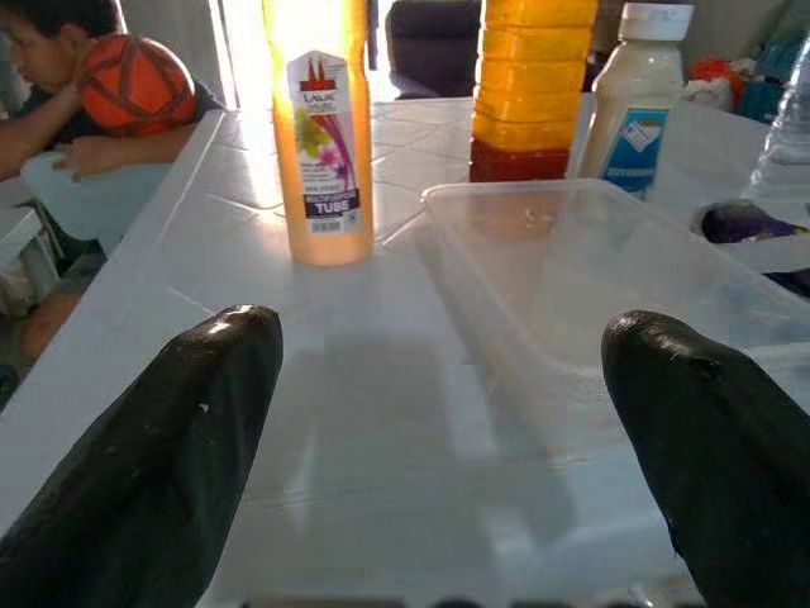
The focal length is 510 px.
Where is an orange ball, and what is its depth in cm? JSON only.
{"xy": [136, 88], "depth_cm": 87.0}
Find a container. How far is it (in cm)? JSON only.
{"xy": [317, 37], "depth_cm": 25.3}
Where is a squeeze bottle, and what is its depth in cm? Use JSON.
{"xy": [535, 44], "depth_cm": 29.2}
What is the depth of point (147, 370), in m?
0.071
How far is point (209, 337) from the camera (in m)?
0.079
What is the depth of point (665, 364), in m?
0.080
